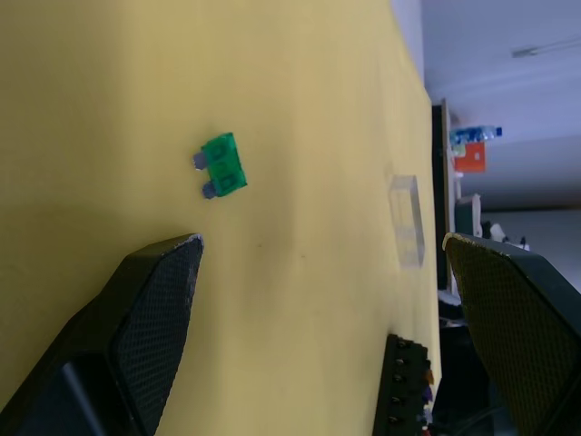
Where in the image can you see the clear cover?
(408,221)

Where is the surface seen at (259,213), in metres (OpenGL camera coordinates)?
(-0.012, 0.001, -0.131)

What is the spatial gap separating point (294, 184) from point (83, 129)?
9.2cm

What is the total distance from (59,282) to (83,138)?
3.1 centimetres

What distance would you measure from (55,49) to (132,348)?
62mm

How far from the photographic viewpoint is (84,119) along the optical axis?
0.257ft

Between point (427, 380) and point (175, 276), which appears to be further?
point (427, 380)

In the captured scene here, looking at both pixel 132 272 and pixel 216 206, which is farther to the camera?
pixel 216 206

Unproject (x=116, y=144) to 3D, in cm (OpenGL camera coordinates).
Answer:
(-4.1, 1.7, -8.5)

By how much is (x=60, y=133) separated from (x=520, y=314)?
0.099m

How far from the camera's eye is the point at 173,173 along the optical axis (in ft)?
0.324

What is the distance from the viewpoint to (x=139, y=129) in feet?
0.296

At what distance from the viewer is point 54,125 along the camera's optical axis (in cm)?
7.3

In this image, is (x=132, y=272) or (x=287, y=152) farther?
(x=287, y=152)

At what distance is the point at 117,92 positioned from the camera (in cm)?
8.5

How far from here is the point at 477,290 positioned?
0.083 metres

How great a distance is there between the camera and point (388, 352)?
29.4 centimetres

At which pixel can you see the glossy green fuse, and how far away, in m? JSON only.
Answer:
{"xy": [224, 163], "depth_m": 0.110}

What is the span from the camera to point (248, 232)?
4.91 inches
